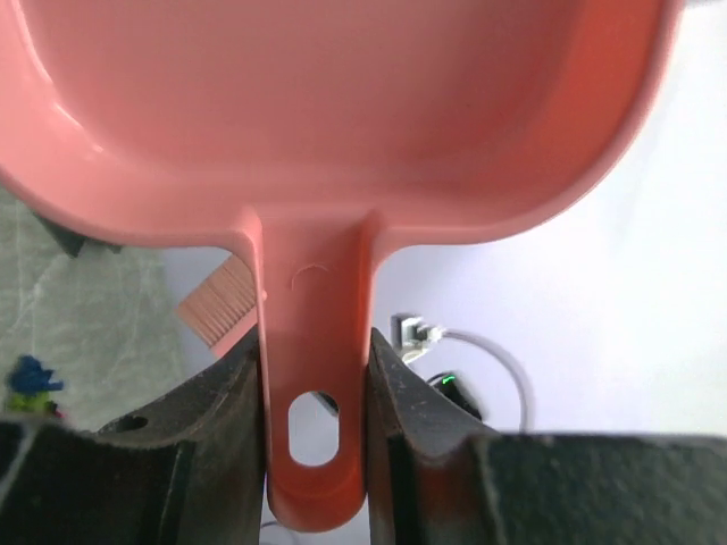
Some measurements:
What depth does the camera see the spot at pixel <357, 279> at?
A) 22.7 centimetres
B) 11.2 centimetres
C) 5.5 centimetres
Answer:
B)
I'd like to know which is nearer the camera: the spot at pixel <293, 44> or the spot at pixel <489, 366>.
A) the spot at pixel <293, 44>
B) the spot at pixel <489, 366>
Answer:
A)
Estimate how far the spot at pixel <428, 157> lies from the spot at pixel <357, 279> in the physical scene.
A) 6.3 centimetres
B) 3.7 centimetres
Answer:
B)
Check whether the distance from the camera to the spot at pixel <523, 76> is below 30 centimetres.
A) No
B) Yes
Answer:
B)
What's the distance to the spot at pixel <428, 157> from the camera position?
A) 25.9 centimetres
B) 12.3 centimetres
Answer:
B)
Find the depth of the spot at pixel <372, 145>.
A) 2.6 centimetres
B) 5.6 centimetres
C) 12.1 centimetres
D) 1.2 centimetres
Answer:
C)
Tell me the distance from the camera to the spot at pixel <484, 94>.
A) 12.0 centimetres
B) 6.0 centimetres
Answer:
A)
